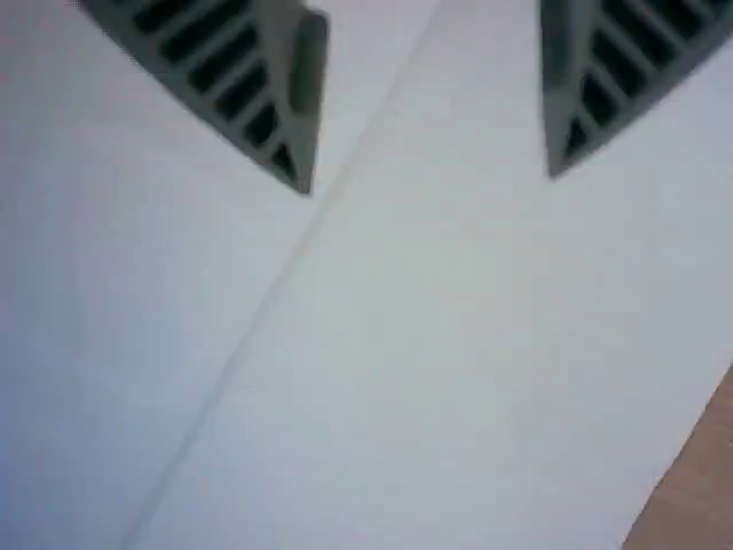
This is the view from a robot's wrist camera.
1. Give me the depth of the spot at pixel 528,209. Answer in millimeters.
262
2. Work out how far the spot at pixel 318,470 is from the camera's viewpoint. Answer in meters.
0.244
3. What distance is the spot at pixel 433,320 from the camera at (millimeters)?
254
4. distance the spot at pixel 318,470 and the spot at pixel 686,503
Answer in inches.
6.5
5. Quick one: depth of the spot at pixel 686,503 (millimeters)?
230
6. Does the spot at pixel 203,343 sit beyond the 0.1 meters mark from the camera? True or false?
True
